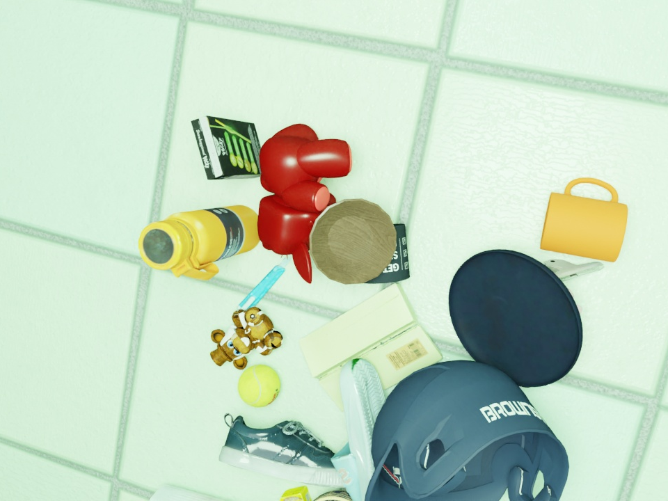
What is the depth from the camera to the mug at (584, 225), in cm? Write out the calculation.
Edge pixels: (546, 210), (626, 225)
Real span across the view ≈ 10.8 cm
Apparent span = √((626 − 546)² + (225 − 210)²) = 81 px
Focal length ≈ 640 px
Depth = focal length × real span / apparent span = 640 × 10.8 / 81 = 85.3 cm
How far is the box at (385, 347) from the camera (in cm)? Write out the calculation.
Edge pixels: (310, 374), (413, 312)
Real span across the view ≈ 17.9 cm
Apparent span = √((413 − 310)² + (374 − 312)²) = 120 px
Depth = focal length × real span / apparent span = 640 × 17.9 / 120 = 95.5 cm
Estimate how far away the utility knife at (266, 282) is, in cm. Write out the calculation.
Edge pixels: (288, 257), (241, 309)
Real span across the view ≈ 11.0 cm
Apparent span = √((288 − 241)² + (309 − 257)²) = 70 px
Depth = focal length × real span / apparent span = 640 × 11.0 / 70 = 100.6 cm
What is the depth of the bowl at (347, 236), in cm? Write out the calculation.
Edge pixels: (309, 241), (396, 241)
Real span across the view ≈ 11.6 cm
Apparent span = 396 − 309 = 87 px
Depth = focal length × real span / apparent span = 640 × 11.6 / 87 = 85.3 cm
